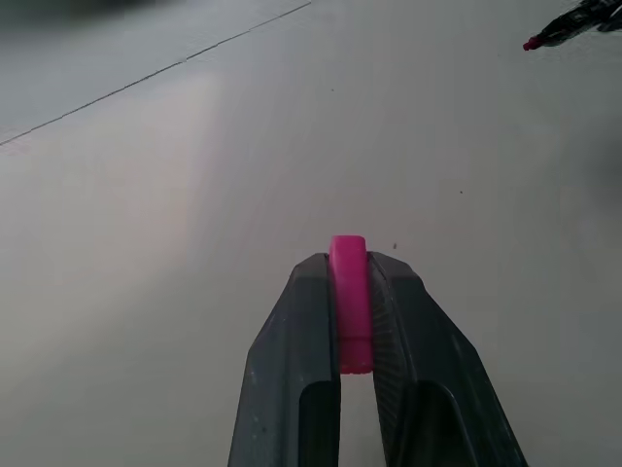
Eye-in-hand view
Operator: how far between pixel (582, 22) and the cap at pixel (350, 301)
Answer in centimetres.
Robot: Roughly 17 centimetres.
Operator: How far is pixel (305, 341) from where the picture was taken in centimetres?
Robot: Roughly 6 centimetres.
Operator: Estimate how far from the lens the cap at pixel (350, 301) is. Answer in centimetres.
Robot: Roughly 8 centimetres.
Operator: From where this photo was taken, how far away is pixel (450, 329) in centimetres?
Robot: Roughly 7 centimetres.
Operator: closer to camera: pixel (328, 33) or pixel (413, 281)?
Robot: Pixel (413, 281).
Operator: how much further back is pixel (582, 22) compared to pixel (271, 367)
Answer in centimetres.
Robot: Roughly 10 centimetres.
